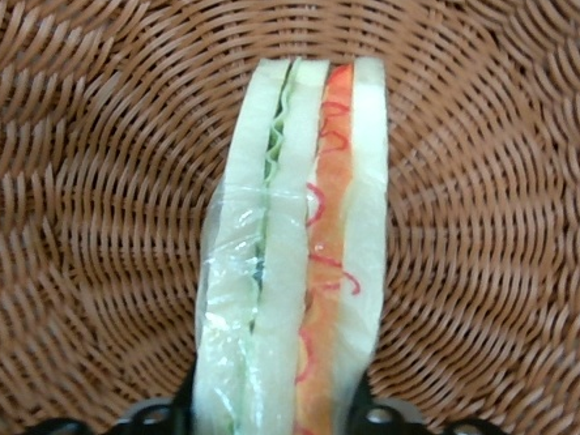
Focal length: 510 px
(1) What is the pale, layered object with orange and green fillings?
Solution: It is a sandwich, or a toy-like version of one, in clear plastic wrap.
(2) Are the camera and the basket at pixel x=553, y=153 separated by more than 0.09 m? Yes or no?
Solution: yes
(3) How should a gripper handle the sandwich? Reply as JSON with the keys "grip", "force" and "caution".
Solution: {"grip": "hold it across its layers from both outer sides", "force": "gentle", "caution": "avoid squashing it or tearing the wrapping"}
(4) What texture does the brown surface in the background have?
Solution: It has a woven wicker texture, with strands running in curved rows.
